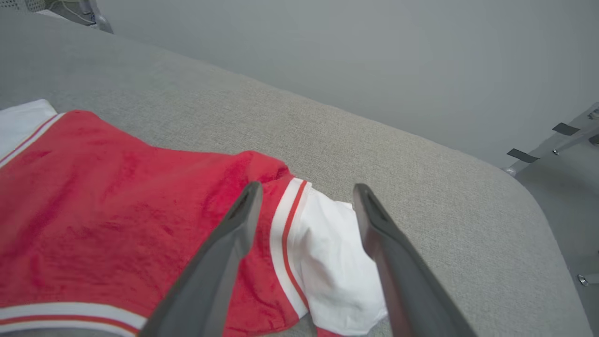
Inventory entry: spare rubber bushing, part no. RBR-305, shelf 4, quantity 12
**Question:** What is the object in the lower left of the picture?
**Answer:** It is a red piece of fabric with white parts, which looks like a shirt or jersey.

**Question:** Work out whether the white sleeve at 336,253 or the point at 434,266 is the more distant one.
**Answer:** The point at 434,266.

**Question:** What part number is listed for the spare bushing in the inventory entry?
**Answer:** RBR-305

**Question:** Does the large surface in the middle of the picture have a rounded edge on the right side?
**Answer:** Yes, it does

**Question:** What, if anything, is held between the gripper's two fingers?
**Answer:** Nothing clearly held

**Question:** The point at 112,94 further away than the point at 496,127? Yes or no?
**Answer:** No.

